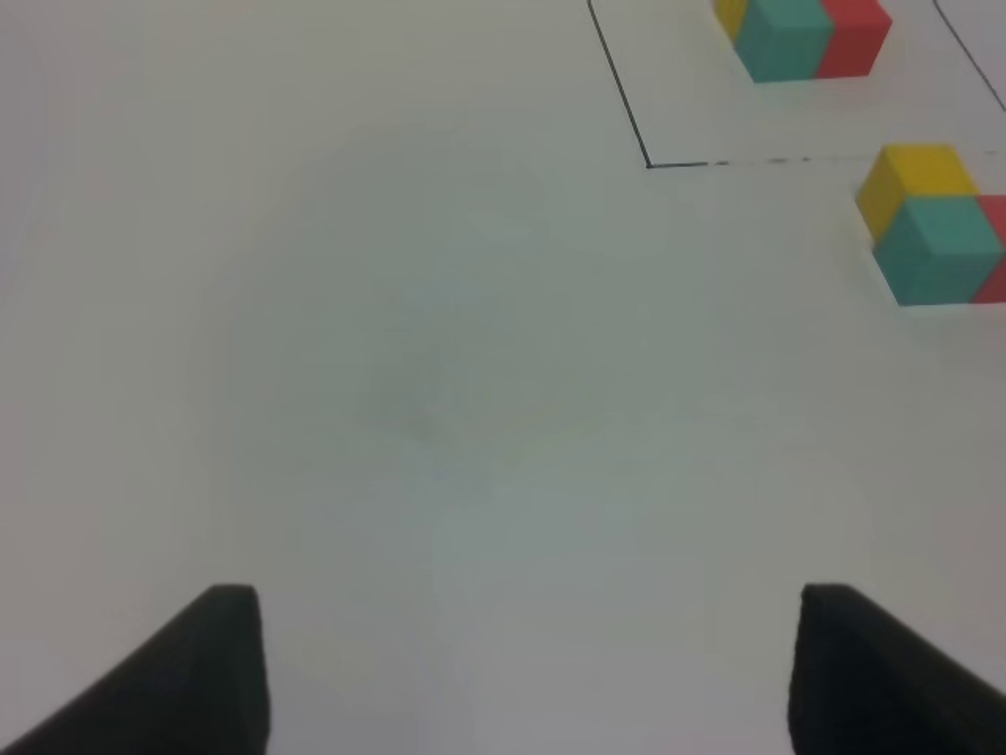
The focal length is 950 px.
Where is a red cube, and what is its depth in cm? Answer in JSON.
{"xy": [854, 35], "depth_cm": 56.8}
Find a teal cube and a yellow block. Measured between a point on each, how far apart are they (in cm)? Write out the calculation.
Teal cube: at (937, 252), depth: about 45.7 cm
Yellow block: at (906, 169), depth: about 49.0 cm
Offset across the image: about 4.7 cm
Depth offset = 49.0 - 45.7 = 3.3 cm
Total distance = sqrt(offset across the image^2 + depth offset^2) = sqrt(4.7^2 + 3.3^2) = 5.7 cm
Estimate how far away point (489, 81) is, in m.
0.56
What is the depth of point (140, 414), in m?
0.40
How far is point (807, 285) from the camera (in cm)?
48.6
